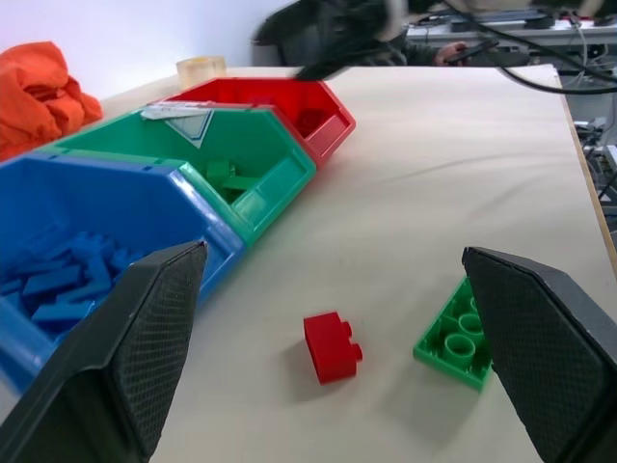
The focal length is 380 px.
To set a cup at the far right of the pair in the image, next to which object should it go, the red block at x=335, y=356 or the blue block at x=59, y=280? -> the red block
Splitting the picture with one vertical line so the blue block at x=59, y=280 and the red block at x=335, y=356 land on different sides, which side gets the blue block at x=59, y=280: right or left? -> left
